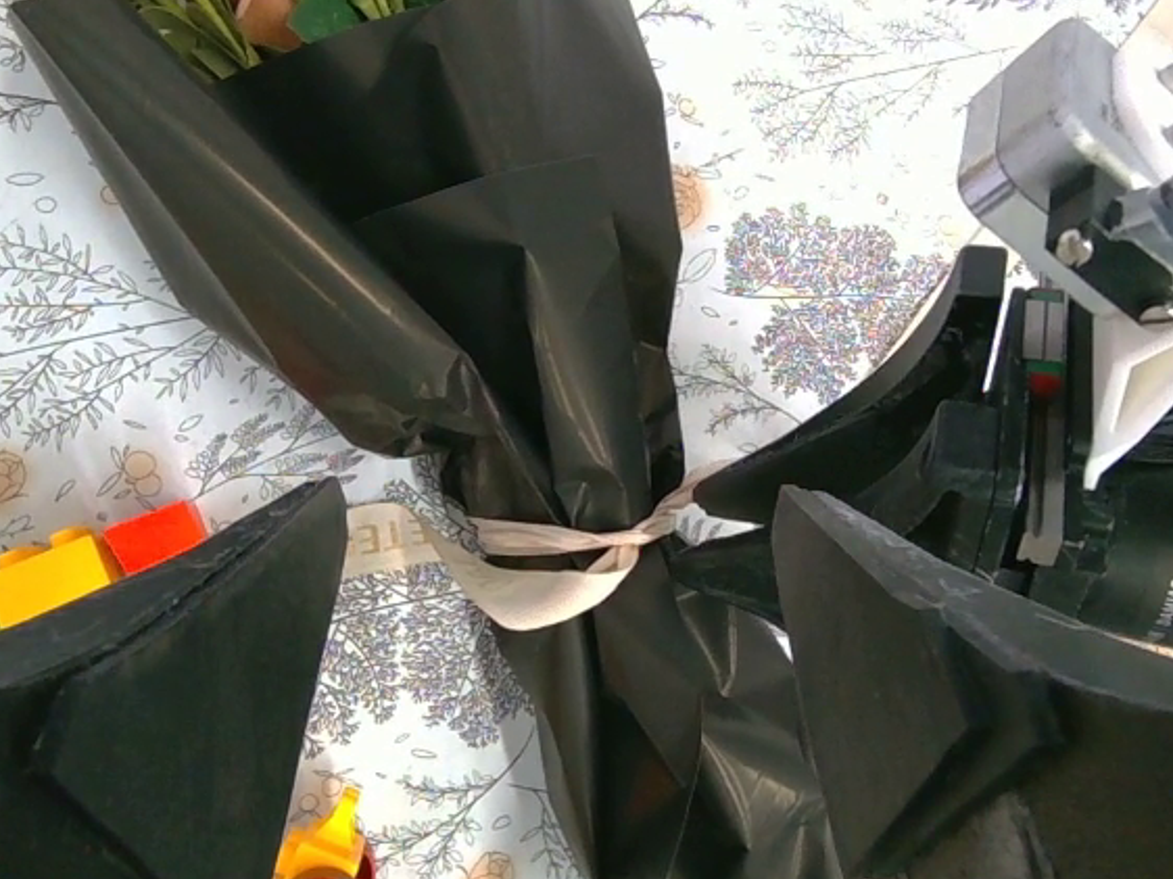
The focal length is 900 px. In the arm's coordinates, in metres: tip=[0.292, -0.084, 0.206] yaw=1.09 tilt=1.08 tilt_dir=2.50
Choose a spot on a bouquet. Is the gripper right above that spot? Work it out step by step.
Bouquet: at (393, 174)
Where the gripper would land: (414, 542)
Error right in the image ~ -0.020 m
Error up in the image ~ 0.105 m
Image right, in the arm's axes = (cos(yaw), sin(yaw)) = (cos(1.09), sin(1.09)) = (0.462, 0.887)
Image up, in the arm's axes = (-sin(yaw), cos(yaw)) = (-0.887, 0.462)
Move = error right * image right + error up * image up = -0.020 * (0.462, 0.887) + 0.105 * (-0.887, 0.462) = (-0.102, 0.031) m
New position = tip + move = (0.292, -0.084) + (-0.102, 0.031) = (0.190, -0.053) m
Distance to move = sqrt((-0.102)**2 + 0.031**2) = 0.107 m
Lined up (within 0.02 m)? 0.107 >= 0.02, so no
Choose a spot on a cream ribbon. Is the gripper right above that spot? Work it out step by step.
Cream ribbon: at (527, 598)
Where the gripper would land: (414, 542)
Error right in the image ~ 0.027 m
Error up in the image ~ -0.019 m
Image right, in the arm's axes = (cos(yaw), sin(yaw)) = (cos(1.09), sin(1.09)) = (0.462, 0.887)
Image up, in the arm's axes = (-sin(yaw), cos(yaw)) = (-0.887, 0.462)
Move = error right * image right + error up * image up = 0.027 * (0.462, 0.887) + (-0.019) * (-0.887, 0.462) = (0.029, 0.015) m
New position = tip + move = (0.292, -0.084) + (0.029, 0.015) = (0.321, -0.069) m
Distance to move = sqrt(0.029**2 + 0.015**2) = 0.033 m
Lined up (within 0.02 m)? 0.033 >= 0.02, so no
